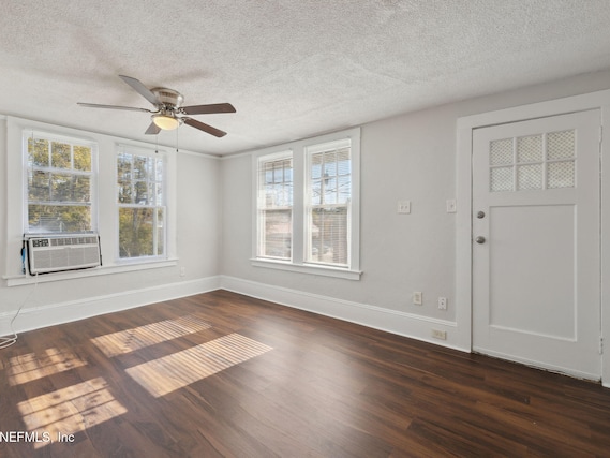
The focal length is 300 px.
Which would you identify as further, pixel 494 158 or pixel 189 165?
pixel 189 165

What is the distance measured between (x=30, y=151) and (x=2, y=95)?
825 mm

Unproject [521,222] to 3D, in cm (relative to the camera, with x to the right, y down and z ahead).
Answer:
(185, -6, 261)

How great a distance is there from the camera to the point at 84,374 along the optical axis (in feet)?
7.63

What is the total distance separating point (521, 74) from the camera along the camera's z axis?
2.36m

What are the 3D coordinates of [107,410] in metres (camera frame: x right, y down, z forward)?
(-1.26, 1.16, 1.89)

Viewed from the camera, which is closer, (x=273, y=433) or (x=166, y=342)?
(x=273, y=433)

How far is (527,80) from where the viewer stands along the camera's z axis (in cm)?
247

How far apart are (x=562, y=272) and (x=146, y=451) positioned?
314cm

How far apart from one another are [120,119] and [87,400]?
276 centimetres

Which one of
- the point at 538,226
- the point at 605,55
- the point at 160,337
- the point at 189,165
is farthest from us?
the point at 189,165

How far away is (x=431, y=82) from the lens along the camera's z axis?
2.49 meters

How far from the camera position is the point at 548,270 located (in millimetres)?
2507

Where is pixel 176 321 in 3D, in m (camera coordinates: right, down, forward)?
(-1.57, 1.12, 3.62)

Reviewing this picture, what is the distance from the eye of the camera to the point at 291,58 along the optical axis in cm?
210

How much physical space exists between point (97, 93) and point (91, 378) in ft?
7.81

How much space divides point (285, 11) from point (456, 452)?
2.52 m

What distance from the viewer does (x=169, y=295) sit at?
4.58 metres

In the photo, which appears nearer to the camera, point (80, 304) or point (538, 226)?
point (538, 226)

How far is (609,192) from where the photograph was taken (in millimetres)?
2258

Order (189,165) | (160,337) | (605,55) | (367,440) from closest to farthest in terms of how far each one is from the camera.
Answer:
(367,440), (605,55), (160,337), (189,165)

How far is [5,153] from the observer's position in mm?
3136

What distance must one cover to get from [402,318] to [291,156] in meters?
2.64
